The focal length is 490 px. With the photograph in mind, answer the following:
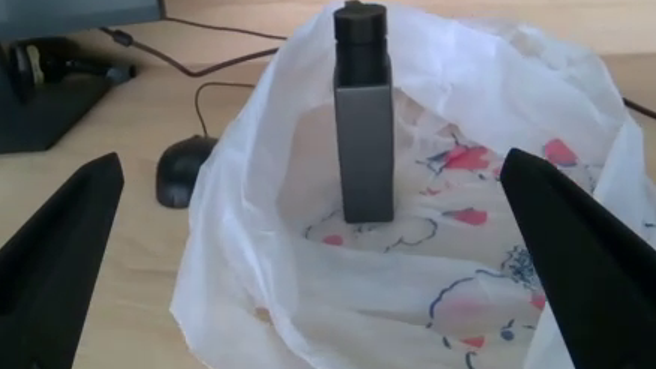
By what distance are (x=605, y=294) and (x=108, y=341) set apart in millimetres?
278

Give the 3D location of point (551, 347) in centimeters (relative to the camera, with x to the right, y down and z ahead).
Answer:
(10.0, 7.3, 23.0)

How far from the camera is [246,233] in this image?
279mm

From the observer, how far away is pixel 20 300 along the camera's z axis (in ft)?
0.244

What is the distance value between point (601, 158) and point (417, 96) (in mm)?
155

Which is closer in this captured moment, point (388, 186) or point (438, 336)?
point (438, 336)

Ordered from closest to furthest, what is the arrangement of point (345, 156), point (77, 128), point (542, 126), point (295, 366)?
point (295, 366) < point (345, 156) < point (542, 126) < point (77, 128)

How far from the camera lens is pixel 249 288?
0.266 m

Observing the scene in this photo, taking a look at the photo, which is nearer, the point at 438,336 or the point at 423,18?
the point at 438,336

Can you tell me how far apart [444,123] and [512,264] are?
0.541 feet

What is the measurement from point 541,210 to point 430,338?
170 mm

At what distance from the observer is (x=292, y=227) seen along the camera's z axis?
1.149ft

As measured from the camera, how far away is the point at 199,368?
0.869 feet

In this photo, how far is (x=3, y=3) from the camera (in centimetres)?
51.0

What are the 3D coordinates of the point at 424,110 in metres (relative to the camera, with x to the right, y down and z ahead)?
(0.085, -0.066, 0.450)

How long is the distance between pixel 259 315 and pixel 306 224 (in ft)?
0.353

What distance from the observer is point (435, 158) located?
0.426m

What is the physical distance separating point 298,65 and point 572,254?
31.9 centimetres

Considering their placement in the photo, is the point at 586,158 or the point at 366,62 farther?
the point at 586,158

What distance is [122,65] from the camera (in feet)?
2.187

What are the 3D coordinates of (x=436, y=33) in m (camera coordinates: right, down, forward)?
(0.094, -0.133, 0.444)

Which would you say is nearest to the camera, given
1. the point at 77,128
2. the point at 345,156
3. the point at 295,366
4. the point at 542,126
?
the point at 295,366

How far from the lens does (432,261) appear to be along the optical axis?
0.315 m
